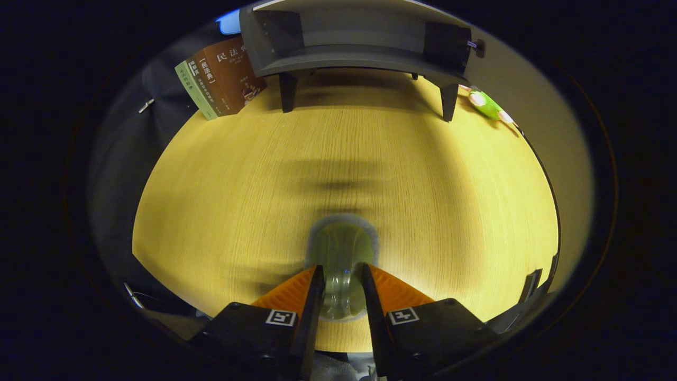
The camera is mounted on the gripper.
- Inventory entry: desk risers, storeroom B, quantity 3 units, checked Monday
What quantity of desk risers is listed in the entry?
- 3 units
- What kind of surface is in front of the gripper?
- A light wood-grain tabletop
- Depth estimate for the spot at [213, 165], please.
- 225 mm.
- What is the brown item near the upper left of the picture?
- It looks like a book with Chinese writing on its cover.
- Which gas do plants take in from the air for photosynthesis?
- Carbon dioxide
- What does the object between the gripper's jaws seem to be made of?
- It seems to be made of clear glass or plastic.
